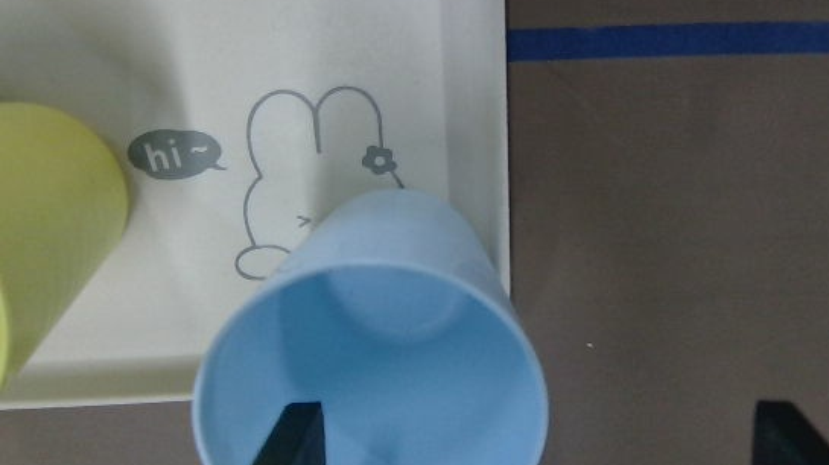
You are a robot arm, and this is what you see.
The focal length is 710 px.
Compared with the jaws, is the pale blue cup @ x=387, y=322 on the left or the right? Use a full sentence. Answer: The side of the gripper that the pale blue cup @ x=387, y=322 is on is the left.
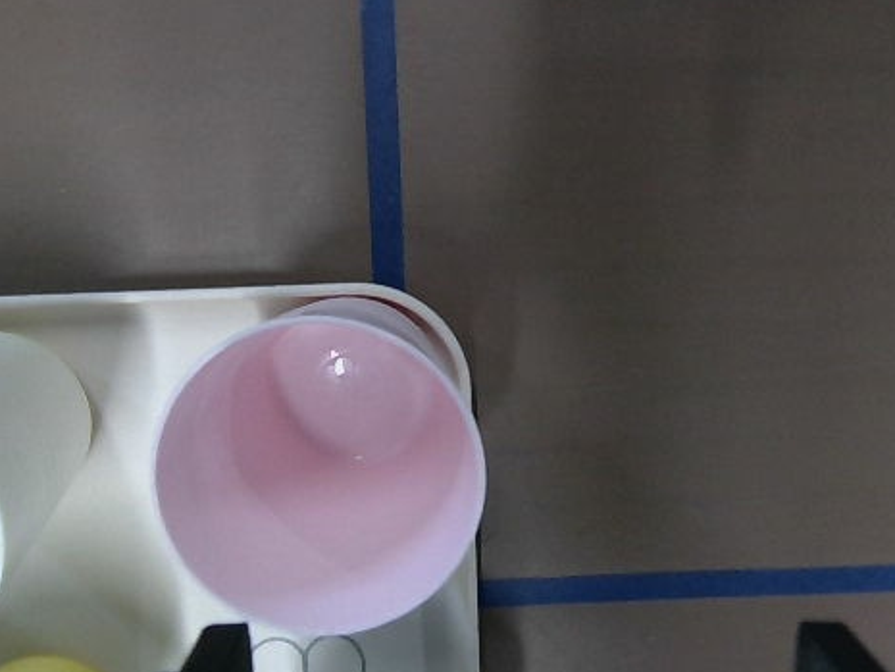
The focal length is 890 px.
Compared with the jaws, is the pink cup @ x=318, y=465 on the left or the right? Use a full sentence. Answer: The side of the gripper that the pink cup @ x=318, y=465 is on is the left.
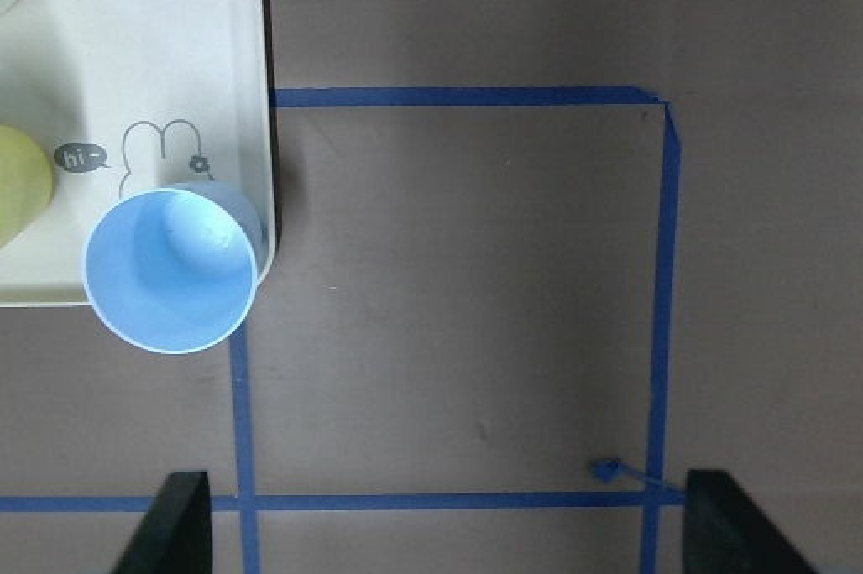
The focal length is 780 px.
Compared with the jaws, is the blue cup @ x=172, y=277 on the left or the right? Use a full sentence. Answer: The side of the gripper that the blue cup @ x=172, y=277 is on is the left.
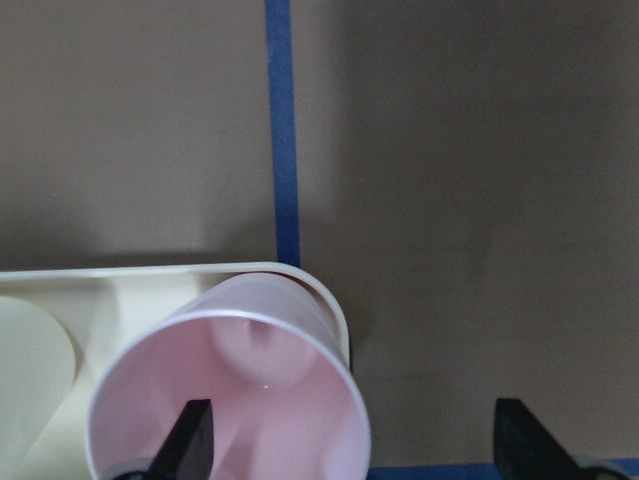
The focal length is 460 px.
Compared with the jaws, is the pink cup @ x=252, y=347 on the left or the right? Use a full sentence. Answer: The side of the gripper that the pink cup @ x=252, y=347 is on is the left.
